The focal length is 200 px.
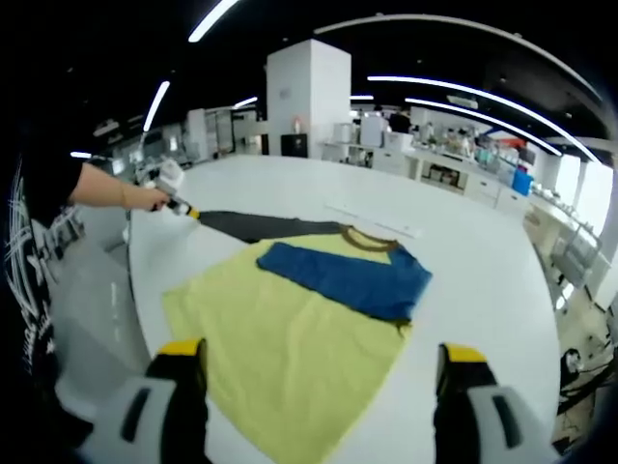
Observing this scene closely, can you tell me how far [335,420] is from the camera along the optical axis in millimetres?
161

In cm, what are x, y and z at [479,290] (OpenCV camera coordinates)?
(32.8, 8.7, 31.0)

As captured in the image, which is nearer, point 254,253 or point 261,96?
point 254,253

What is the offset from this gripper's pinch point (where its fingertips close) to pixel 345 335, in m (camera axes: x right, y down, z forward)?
(0.026, 0.065, 0.130)

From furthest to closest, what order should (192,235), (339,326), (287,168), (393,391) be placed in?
(287,168) → (192,235) → (339,326) → (393,391)

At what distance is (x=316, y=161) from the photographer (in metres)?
1.259

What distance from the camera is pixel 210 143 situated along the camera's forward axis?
475.5cm

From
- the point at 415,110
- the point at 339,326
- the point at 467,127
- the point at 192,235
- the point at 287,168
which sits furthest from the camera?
the point at 415,110

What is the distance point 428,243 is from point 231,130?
6487 mm

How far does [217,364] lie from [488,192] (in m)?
2.503

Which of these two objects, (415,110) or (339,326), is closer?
(339,326)

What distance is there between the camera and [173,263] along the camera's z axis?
1.254ft

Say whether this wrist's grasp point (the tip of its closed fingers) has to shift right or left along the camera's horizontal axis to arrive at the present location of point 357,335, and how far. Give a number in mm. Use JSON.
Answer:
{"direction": "right", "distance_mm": 43}

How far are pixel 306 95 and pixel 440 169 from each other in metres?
3.575

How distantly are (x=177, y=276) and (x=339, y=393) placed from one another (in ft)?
1.219

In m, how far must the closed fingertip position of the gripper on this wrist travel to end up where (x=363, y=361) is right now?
0.138

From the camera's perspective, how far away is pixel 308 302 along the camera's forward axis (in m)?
0.308

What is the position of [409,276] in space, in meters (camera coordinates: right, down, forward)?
(0.169, 0.054, 0.346)

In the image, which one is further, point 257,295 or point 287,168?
point 287,168

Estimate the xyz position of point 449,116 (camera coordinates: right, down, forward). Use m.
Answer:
(3.982, -3.991, 4.221)

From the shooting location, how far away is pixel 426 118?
4.682m

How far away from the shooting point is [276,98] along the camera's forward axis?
2.516 metres

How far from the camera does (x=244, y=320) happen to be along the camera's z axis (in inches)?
10.86

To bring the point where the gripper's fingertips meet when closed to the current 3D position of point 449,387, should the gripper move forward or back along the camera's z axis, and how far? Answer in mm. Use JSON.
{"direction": "back", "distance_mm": 68}

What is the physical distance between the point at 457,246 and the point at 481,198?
193.5 centimetres

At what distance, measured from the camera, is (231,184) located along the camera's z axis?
0.869 m

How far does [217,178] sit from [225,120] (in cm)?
553.1
